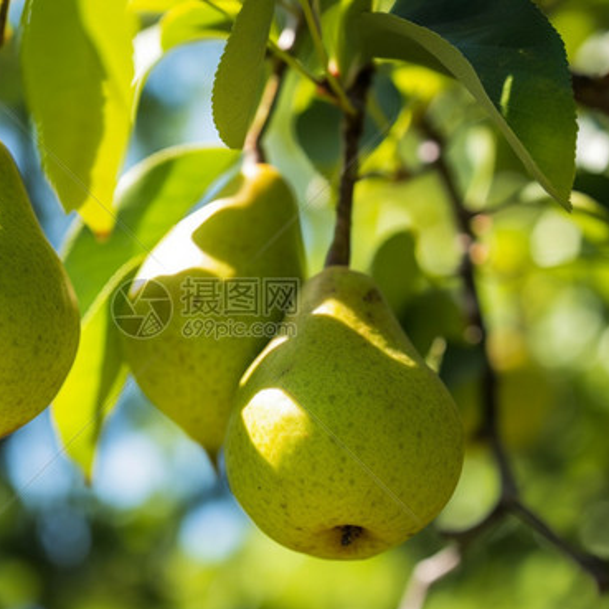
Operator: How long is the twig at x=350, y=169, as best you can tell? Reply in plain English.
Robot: Judging from the image, the twig at x=350, y=169 is about 63 mm long.
